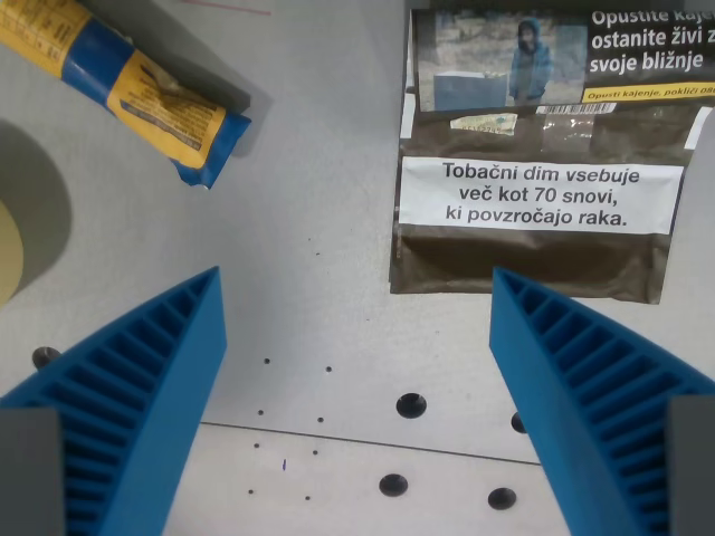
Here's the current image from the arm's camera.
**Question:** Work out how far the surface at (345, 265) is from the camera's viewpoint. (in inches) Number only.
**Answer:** 14.3

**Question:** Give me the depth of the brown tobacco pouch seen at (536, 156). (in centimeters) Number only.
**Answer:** 33.4

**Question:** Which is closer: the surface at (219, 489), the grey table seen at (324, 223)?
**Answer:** grey table seen at (324, 223)

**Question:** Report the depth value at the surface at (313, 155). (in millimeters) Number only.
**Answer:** 338

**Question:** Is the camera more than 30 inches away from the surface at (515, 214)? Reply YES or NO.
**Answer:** NO

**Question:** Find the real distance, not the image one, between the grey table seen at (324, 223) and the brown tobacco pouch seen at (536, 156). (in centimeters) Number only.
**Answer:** 11.2

